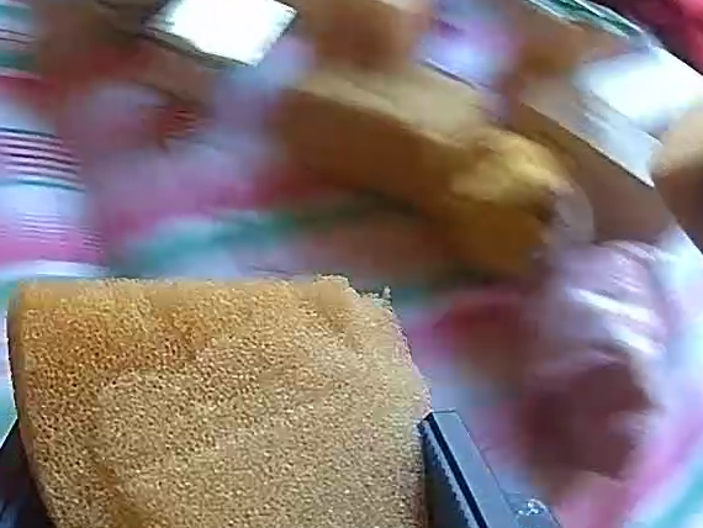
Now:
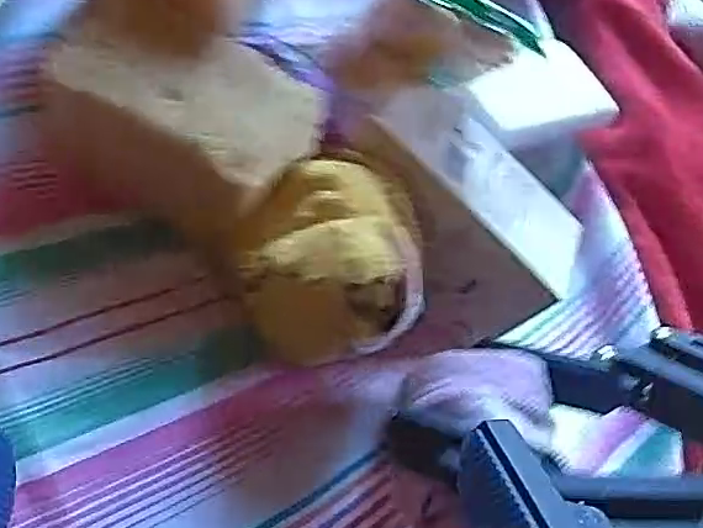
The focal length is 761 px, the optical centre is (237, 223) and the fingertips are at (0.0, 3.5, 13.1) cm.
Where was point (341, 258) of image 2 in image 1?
[518, 181]
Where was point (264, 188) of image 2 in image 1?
[458, 149]
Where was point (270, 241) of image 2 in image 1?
[466, 184]
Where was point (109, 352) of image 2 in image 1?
[360, 274]
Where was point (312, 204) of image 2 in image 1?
[492, 157]
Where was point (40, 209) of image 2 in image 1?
[296, 189]
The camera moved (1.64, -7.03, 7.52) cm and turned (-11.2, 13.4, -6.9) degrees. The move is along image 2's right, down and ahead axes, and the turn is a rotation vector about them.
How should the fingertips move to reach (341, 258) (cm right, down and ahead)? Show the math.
In image 1: (518, 181)
Lens distortion: small
Without the rotation = (518, 181) rotated by (11.2, -13.4, 6.9) degrees = (345, 58)
Disparity in y = 58 - 258 = -200 px
Pixels from centre = 58 - 223 = -165 px
Depth = (focal length · move down - pixels from centre · move ahead) / disparity = (761 · (-7.03) - (-165) · 7.52) / (-200) = (-5349.83 - (-1240.8)) / (-200) = -4109.03 / (-200) = 20.5 cm
Right of the camera = (x - centre x) · depth / focal length = (341 - 237) · 20.5 / 761 = 2.8 cm
Down from the camera = (y - centre y) · depth / focal length = (258 - 223) · 20.5 / 761 = 0.9 cm
Offset = (right, down, depth) - fingertips = (2.8, 0.9, 20.5) - (0.0, 3.5, 13.1) = (2.8, -2.6, 7.4) cm
Between the fingers? no
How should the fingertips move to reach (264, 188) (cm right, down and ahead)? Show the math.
In image 1: (458, 149)
Lens distortion: small
Without the rotation = (458, 149) rotated by (11.2, -13.4, 6.9) degrees = (295, 17)
Disparity in y = 17 - 188 = -171 px
Pixels from centre = 17 - 223 = -206 px
Depth = (focal length · move down - pixels from centre · move ahead) / disparity = (761 · (-7.03) - (-206) · 7.52) / (-171) = (-5349.83 - (-1549.12)) / (-171) = -3800.71 / (-171) = 22.2 cm
Right of the camera = (x - centre x) · depth / focal length = (264 - 237) · 22.2 / 761 = 0.8 cm
Down from the camera = (y - centre y) · depth / focal length = (188 - 223) · 22.2 / 761 = -1.0 cm
Offset = (right, down, depth) - fingertips = (0.8, -1.0, 22.2) - (0.0, 3.5, 13.1) = (0.8, -4.5, 9.1) cm
Between the fingers? no
